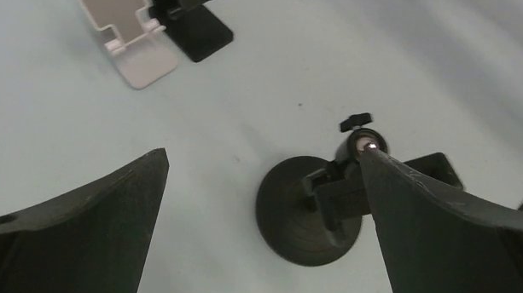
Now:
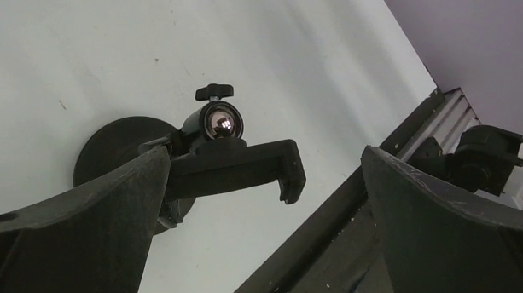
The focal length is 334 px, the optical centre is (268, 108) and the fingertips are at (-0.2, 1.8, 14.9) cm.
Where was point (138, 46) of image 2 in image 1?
[283, 96]
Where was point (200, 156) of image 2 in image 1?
[350, 179]
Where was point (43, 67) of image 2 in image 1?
[218, 131]
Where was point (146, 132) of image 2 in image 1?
[304, 168]
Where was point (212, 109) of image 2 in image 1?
[356, 137]
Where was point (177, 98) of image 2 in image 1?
[325, 134]
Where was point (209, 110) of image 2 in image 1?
[354, 138]
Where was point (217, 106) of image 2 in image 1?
[360, 133]
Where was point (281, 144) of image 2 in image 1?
[430, 158]
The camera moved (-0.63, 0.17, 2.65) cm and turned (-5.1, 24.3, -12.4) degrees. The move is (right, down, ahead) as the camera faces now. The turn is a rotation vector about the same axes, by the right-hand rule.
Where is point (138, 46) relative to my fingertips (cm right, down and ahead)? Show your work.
Same point in image 1: (283, 96)
Lens distortion: small
Without the rotation = (283, 96) rotated by (5.1, -24.3, 12.4) degrees = (142, 51)
Shift in y = 51 - 46 = 5 px, too small to triangulate
Depth ≈ 35.9 cm
Right of the camera = (x - centre x) × depth / focal length = (138 - 268) × 35.9 / 334 = -14.0 cm
Down from the camera = (y - centre y) × depth / focal length = (46 - 108) × 35.9 / 334 = -6.7 cm
Offset = (right, down, depth) - fingertips = (-14.0, -6.7, 35.9) - (-0.2, 1.8, 14.9) = (-13.8, -8.5, 21.0) cm
Between the fingers? no
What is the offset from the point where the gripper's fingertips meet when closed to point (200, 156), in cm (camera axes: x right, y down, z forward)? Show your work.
Same point in image 1: (350, 179)
Lens distortion: small
Without the rotation = (350, 179) rotated by (5.1, -24.3, 12.4) degrees = (193, 148)
Shift in y = 148 - 156 = -8 px, too small to triangulate
Depth ≈ 16.2 cm
Right of the camera = (x - centre x) × depth / focal length = (200 - 268) × 16.2 / 334 = -3.3 cm
Down from the camera = (y - centre y) × depth / focal length = (156 - 108) × 16.2 / 334 = 2.3 cm
Offset = (right, down, depth) - fingertips = (-3.3, 2.3, 16.2) - (-0.2, 1.8, 14.9) = (-3.1, 0.5, 1.3) cm
Between the fingers? maybe
